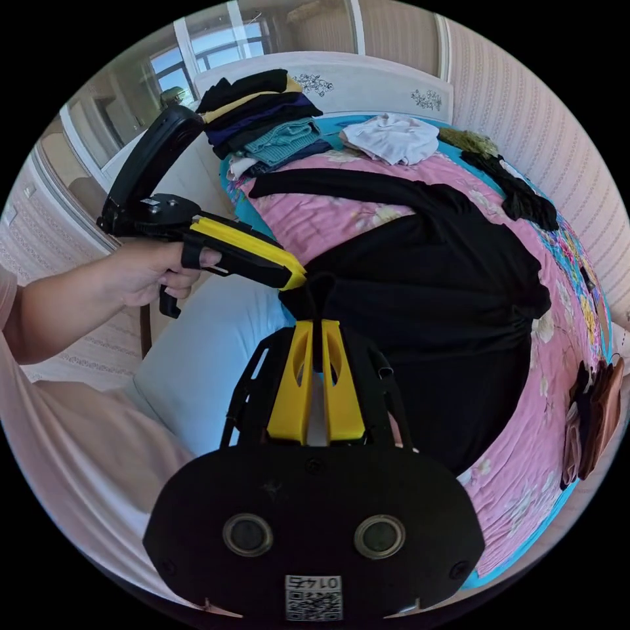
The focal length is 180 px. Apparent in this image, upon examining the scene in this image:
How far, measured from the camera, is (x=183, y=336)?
0.225 meters

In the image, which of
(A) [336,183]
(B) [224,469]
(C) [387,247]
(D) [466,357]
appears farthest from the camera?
(A) [336,183]

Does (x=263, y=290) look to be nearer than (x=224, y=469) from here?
No

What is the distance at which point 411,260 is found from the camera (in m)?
0.292

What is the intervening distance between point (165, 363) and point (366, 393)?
0.261 meters

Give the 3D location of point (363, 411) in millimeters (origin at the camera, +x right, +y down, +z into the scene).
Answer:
(18, 35, 64)

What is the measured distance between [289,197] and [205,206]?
40.22 inches

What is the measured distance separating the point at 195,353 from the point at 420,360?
1.082ft

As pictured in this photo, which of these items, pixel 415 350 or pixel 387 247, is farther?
pixel 387 247

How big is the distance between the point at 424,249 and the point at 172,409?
1.558ft

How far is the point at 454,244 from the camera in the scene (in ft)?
0.998

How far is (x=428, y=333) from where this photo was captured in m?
0.243

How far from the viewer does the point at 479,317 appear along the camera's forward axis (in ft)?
0.802

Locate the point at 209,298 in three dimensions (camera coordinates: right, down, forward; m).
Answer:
(-0.176, -0.037, 0.272)

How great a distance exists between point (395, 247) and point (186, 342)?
38.1 cm

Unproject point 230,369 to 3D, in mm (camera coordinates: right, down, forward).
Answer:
(-132, 73, 257)

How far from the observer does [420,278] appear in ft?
0.918

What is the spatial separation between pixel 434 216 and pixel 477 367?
32.4 centimetres

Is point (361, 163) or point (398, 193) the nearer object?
point (398, 193)

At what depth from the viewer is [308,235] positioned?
0.349 metres

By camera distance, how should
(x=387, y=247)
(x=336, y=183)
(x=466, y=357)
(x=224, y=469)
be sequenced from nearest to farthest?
(x=224, y=469) < (x=466, y=357) < (x=387, y=247) < (x=336, y=183)

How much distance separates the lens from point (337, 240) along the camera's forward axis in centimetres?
33.1

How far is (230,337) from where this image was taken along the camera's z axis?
0.886ft
